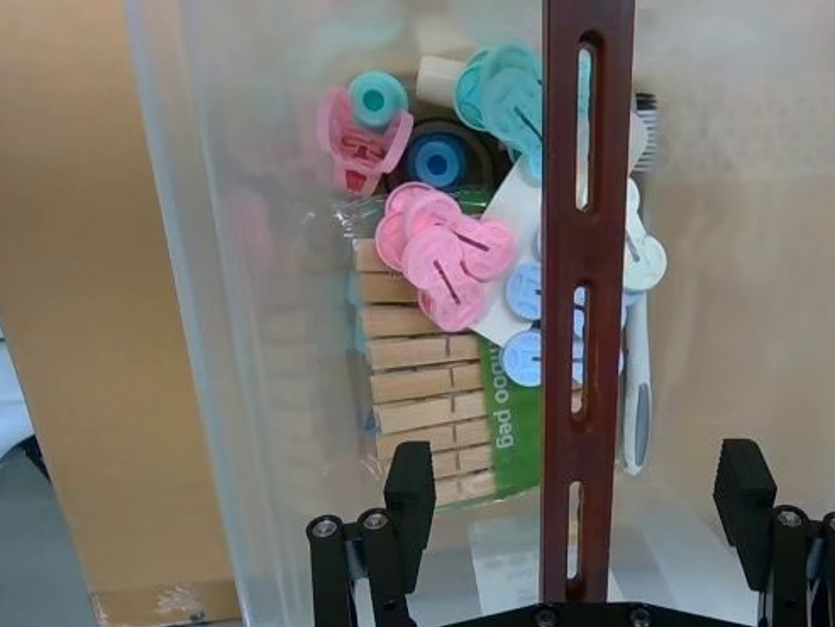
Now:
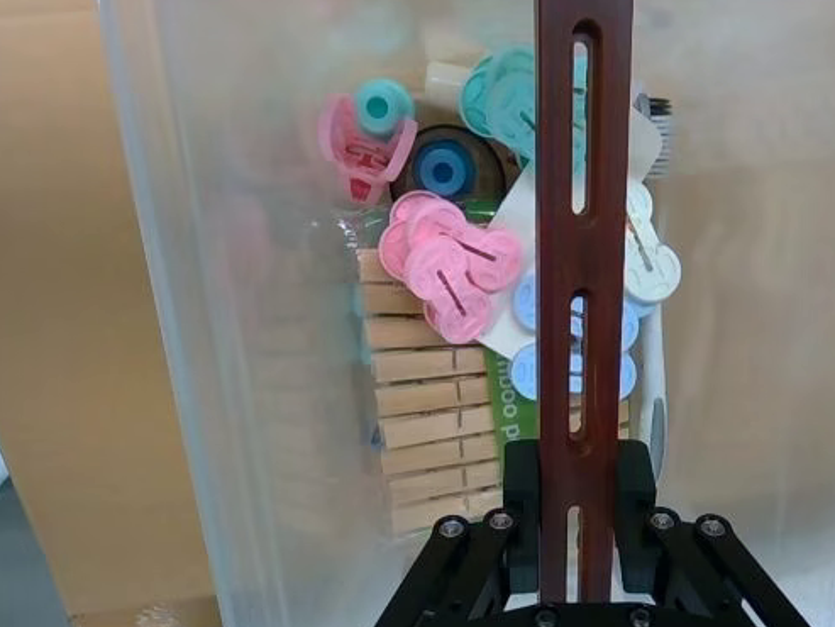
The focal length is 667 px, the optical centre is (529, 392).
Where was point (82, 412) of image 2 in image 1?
[118, 387]
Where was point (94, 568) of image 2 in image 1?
[118, 546]
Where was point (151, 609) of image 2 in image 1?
[173, 590]
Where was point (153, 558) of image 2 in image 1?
[179, 539]
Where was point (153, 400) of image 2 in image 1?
[191, 379]
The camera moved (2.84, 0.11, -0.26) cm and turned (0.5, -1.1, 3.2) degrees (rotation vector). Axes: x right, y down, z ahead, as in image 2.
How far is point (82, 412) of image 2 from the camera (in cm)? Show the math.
Match in image 1: (118, 387)
Lens distortion: small
Corrected for the turn = (118, 387) rotated by (-0.5, 1.1, -3.2) degrees = (136, 415)
Parallax in x = 136 - 82 = 54 px
Pixels from centre = 136 - 529 = -393 px
Depth = (focal length * move right - pixels from centre * move ahead) / parallax = (667 * 2.84 - (-393) * (-0.26)) / 54 = (1894.28 - 102.18) / 54 = 1792.1 / 54 = 33.2 cm
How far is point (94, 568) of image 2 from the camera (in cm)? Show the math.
Match in image 1: (118, 546)
Lens distortion: small
Corrected for the turn = (118, 546) rotated by (-0.5, 1.1, -3.2) degrees = (144, 573)
Parallax in x = 144 - 94 = 50 px
Pixels from centre = 144 - 529 = -385 px
Depth = (focal length * move right - pixels from centre * move ahead) / parallax = (667 * 2.84 - (-385) * (-0.26)) / 50 = (1894.28 - 100.1) / 50 = 1794.18 / 50 = 35.9 cm
